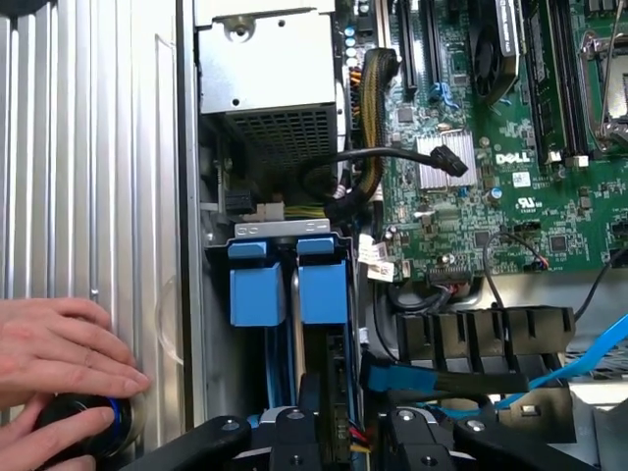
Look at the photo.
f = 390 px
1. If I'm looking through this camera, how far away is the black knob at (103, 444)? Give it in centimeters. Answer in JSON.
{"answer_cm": 30.1}
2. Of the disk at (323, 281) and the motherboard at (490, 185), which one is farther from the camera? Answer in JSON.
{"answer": "motherboard"}
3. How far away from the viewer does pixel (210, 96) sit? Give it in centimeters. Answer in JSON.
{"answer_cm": 17.9}
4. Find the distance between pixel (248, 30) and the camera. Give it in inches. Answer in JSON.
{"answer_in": 7.2}
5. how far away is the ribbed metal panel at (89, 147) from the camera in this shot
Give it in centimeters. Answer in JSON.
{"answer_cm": 36.6}
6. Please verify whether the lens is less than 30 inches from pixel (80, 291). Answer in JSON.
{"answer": true}
